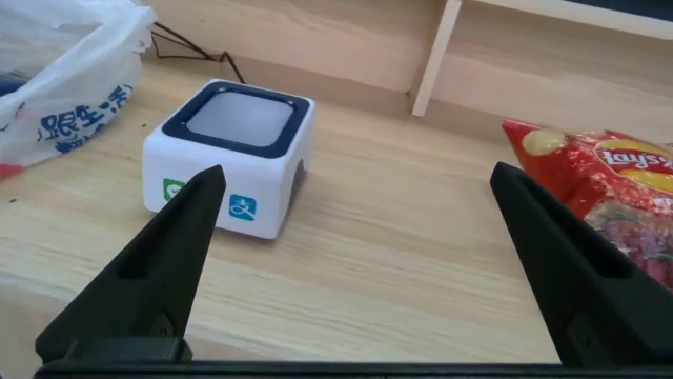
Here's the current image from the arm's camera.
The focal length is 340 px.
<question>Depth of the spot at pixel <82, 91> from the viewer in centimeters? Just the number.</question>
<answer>29.4</answer>
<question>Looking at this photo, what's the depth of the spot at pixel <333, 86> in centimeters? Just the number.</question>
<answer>55.1</answer>
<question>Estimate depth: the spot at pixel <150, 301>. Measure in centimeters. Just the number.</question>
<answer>7.0</answer>
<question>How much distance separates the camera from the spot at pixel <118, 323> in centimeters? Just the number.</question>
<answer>6.4</answer>
